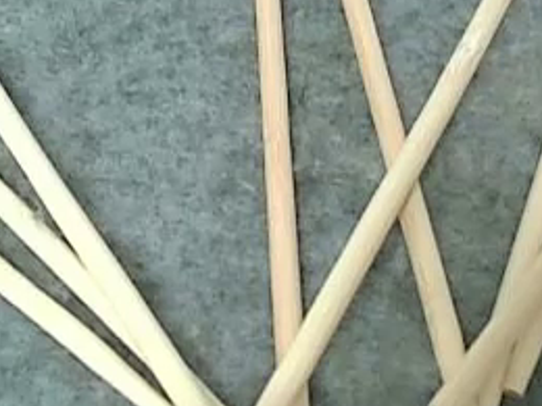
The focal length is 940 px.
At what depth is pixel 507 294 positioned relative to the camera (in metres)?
0.188

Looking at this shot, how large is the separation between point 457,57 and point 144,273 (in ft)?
0.276

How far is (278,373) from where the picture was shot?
174 mm

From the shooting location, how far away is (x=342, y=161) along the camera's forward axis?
20.4 centimetres

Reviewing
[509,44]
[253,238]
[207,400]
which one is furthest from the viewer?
[509,44]

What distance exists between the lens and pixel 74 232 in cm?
18.8

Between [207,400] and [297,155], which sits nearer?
[207,400]

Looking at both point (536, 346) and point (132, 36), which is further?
point (132, 36)

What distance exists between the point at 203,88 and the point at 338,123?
0.031m

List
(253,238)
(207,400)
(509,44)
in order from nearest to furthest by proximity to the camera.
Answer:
1. (207,400)
2. (253,238)
3. (509,44)

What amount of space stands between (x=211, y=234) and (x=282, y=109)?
3.3cm

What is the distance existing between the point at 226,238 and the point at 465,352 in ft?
0.175

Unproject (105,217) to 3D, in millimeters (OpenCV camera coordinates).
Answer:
(-34, 3, 195)

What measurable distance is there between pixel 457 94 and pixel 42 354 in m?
0.103

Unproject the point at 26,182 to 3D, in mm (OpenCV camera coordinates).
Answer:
(-51, -4, 197)

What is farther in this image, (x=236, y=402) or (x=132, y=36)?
(x=132, y=36)

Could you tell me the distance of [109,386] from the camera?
0.176 meters

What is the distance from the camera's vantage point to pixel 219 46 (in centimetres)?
21.6

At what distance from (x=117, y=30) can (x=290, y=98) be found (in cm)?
4.3

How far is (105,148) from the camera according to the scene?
202 millimetres

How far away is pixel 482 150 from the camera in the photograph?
206mm

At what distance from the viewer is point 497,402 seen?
176 millimetres

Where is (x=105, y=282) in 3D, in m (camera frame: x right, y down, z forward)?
(-0.032, 0.015, 0.183)
